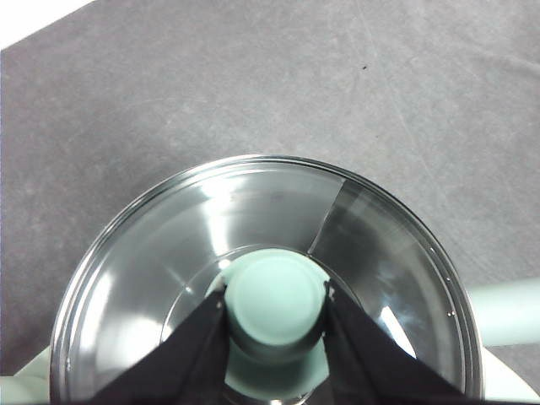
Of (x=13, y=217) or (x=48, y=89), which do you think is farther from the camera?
(x=48, y=89)

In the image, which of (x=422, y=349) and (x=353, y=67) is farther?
(x=353, y=67)

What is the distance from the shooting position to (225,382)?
116 mm

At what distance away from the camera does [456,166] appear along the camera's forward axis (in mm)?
359

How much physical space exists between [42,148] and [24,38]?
153 millimetres

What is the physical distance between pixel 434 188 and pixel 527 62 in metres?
0.212

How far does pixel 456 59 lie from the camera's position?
0.422 metres

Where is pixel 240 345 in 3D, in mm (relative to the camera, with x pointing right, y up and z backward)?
(-10, -40, -106)

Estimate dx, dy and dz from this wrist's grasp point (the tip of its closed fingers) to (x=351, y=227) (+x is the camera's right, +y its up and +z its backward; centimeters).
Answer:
(3.4, 1.8, -5.5)

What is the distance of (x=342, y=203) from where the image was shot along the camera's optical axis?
0.181 metres

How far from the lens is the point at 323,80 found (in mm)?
399

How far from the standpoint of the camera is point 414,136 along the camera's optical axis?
1.223ft

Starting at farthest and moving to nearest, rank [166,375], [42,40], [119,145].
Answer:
1. [42,40]
2. [119,145]
3. [166,375]

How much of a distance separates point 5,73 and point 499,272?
0.494 metres

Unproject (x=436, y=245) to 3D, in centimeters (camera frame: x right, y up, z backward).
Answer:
(6.8, -1.8, -16.4)

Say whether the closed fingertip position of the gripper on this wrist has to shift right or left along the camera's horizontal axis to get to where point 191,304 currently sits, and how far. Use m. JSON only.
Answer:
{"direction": "left", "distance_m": 0.041}

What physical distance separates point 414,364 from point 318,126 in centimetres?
31.5

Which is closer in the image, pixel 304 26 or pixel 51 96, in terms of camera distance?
pixel 51 96

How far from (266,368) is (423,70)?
39.1 centimetres

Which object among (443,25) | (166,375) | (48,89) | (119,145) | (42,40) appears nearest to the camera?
(166,375)

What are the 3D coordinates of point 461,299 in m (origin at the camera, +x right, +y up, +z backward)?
(0.074, -0.039, -0.155)

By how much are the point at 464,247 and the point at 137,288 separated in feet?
0.876

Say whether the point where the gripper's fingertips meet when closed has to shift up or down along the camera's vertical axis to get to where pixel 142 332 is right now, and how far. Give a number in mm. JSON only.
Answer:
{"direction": "down", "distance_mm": 27}

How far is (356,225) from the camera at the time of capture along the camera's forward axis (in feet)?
0.583

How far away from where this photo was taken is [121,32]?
0.416m

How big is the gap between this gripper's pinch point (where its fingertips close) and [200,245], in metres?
0.069

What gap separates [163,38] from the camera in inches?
16.32
